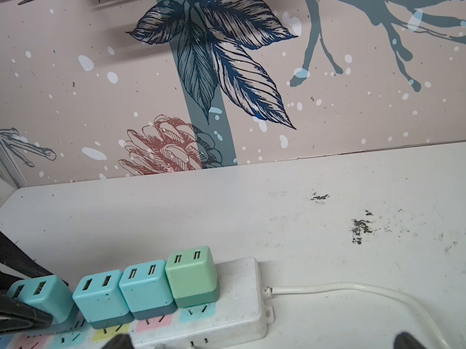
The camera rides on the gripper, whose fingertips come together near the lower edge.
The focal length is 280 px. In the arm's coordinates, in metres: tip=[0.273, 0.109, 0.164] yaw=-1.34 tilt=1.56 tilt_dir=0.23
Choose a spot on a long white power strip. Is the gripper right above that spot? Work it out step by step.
Long white power strip: pixel (240, 299)
Where the gripper would land: below the image
Gap right in the image ≈ -0.042 m
Gap up in the image ≈ 0.133 m
Image right, in the arm's axes = (cos(yaw), sin(yaw)) = (cos(-1.34), sin(-1.34)) = (0.229, -0.973)
Image up, in the arm's axes = (-sin(yaw), cos(yaw)) = (0.973, 0.229)
Move = gap right * image right + gap up * image up = -0.042 * (0.229, -0.973) + 0.133 * (0.973, 0.229) = (0.120, 0.071) m
Target = tip + move = (0.273, 0.109) + (0.120, 0.071) = (0.393, 0.180) m
Length of the move = sqrt(0.120^2 + 0.071^2) = 0.139 m
Lined up (within 0.02 m)? 0.139 >= 0.02, so no
